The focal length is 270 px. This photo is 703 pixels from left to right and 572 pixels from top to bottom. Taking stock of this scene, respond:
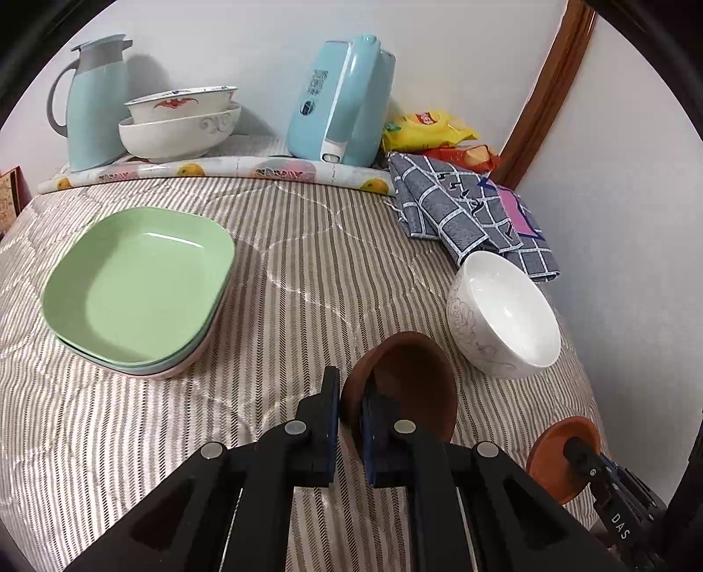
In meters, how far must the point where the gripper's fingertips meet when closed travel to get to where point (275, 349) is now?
0.073

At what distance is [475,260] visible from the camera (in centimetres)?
22.3

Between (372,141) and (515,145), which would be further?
(515,145)

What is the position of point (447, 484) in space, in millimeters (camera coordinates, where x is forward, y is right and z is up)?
(51, 24, -43)

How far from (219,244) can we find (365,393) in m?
0.161

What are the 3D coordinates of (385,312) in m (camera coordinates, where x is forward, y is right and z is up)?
(0.230, 0.033, -0.006)

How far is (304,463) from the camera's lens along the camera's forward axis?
0.065m

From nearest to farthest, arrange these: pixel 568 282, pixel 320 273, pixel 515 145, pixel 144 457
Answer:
pixel 144 457 < pixel 320 273 < pixel 568 282 < pixel 515 145

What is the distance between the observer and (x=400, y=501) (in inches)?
5.47

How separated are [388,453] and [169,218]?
0.765 ft

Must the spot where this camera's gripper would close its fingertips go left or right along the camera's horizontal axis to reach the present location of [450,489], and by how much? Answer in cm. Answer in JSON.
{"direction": "right", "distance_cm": 2.4}

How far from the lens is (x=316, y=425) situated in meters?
0.079

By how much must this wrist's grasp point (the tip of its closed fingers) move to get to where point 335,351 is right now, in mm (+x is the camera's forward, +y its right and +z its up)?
(65, -8, 1)

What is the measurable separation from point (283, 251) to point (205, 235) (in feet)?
0.245

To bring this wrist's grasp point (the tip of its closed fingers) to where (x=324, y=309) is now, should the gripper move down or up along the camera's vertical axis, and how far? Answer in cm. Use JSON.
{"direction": "up", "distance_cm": 3.1}

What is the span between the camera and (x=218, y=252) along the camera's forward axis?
188 mm

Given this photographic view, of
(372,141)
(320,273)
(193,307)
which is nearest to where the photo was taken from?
(193,307)

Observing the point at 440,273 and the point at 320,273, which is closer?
the point at 320,273

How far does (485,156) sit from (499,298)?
0.839 feet

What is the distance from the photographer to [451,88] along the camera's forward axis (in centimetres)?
38.2

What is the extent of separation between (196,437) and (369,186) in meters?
0.337

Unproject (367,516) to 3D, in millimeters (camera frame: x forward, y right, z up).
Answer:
(129, 13, -130)

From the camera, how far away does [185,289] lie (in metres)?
0.175

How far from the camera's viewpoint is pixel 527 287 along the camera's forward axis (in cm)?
23.3

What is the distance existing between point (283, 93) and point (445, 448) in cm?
53.2

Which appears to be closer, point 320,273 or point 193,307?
point 193,307

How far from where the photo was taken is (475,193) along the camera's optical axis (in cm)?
33.7
